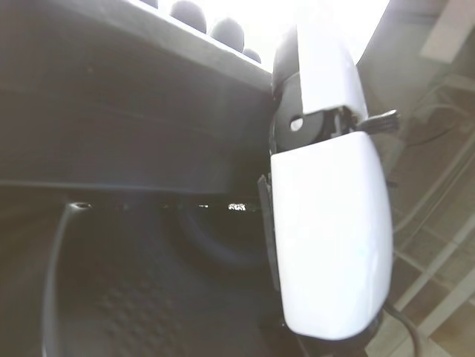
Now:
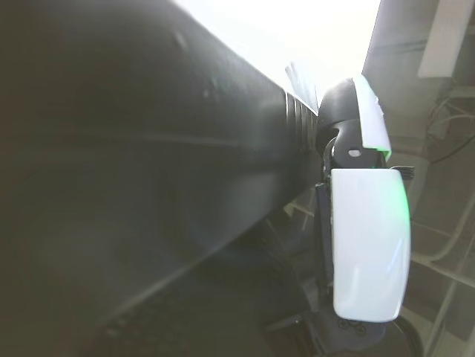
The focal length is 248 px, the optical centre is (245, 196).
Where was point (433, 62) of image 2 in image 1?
[438, 42]
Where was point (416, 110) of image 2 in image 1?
[408, 90]
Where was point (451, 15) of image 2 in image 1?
out of view
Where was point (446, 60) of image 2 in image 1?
[451, 43]
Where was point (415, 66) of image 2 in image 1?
[419, 41]
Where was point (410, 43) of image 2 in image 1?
[422, 14]
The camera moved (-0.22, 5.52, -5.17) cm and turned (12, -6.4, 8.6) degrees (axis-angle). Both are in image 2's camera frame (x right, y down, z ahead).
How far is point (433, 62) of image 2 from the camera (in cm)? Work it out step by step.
Same point in image 1: (438, 42)
Lens distortion: too large to triangulate
Estimated depth ≈ 164.3 cm
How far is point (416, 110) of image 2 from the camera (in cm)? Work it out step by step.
Same point in image 1: (408, 90)
Lens distortion: small
Without the rotation = (408, 90) rotated by (-12, 6.4, -8.6) degrees = (422, 117)
Parallax in y = 117 − 110 = 7 px, too small to triangulate
Estimated depth ≈ 178.7 cm
